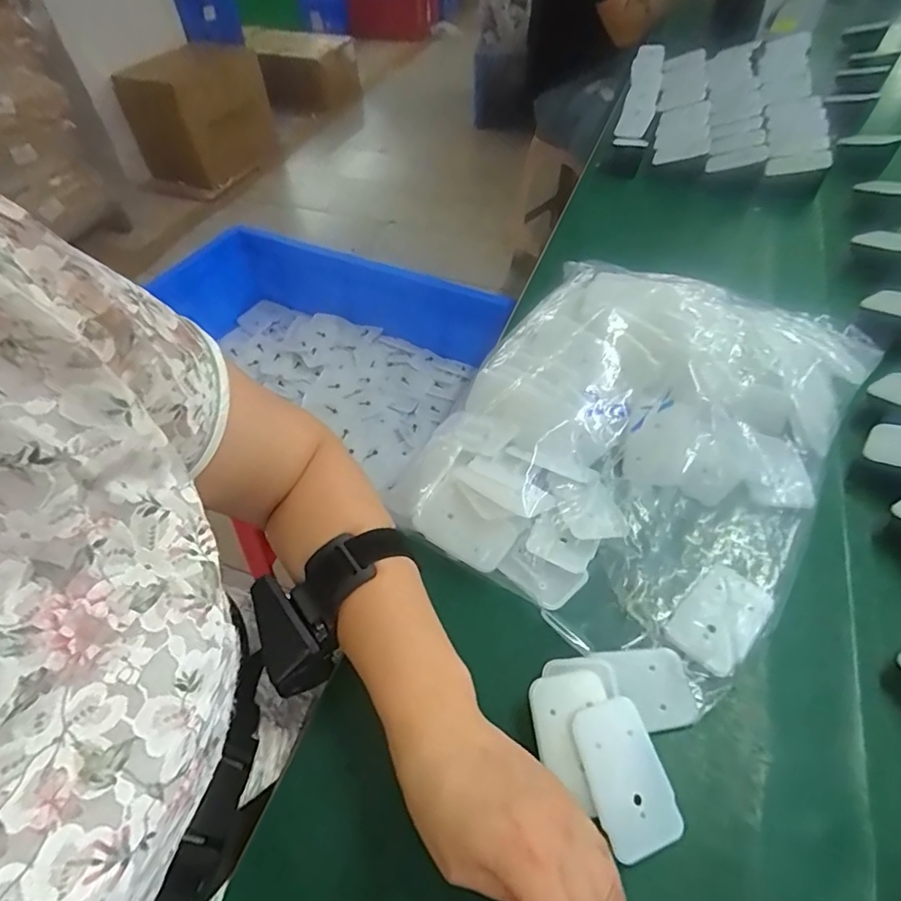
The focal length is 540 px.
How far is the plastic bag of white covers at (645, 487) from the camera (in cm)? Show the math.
Opposite edges: (738, 296), (572, 644)
Real size ≈ 29.3 cm
Apparent size = sqrt((738 - 572)^2 + (644 - 296)^2) = 386 px
Distance = focal length * real size / apparent size = 540 * 29.3 / 386 = 41.0 cm
